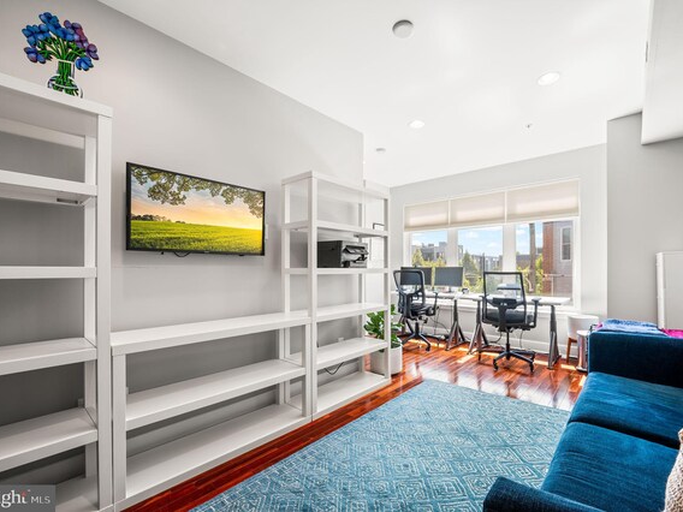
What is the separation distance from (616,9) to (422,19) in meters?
1.13

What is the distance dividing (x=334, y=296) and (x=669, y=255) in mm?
3068

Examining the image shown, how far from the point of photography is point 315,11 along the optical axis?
203 centimetres

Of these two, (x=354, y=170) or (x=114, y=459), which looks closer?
(x=114, y=459)

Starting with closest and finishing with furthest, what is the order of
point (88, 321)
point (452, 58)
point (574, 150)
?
point (88, 321), point (452, 58), point (574, 150)

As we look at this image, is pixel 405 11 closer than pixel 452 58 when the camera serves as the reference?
Yes

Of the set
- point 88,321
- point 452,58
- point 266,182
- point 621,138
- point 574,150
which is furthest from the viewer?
point 574,150

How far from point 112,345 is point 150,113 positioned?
4.80 feet

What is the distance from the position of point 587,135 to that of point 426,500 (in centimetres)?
414

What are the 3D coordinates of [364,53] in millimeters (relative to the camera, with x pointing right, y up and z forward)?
(176, 1464, 2399)

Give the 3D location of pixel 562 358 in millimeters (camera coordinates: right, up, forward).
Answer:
(2786, -1296, 4054)

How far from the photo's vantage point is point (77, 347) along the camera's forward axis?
166 centimetres

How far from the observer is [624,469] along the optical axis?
107cm

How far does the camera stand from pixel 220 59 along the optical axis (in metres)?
2.54

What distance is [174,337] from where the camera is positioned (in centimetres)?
189

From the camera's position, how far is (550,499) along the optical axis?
72cm

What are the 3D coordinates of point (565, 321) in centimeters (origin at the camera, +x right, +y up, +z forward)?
(292, -85, 418)

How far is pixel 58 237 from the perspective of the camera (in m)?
1.87

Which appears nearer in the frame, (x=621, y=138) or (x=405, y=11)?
(x=405, y=11)

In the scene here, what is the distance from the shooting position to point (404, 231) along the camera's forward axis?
6.10 metres

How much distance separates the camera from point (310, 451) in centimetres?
212

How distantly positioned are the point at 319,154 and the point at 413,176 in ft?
8.52

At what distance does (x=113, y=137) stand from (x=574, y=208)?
4927mm
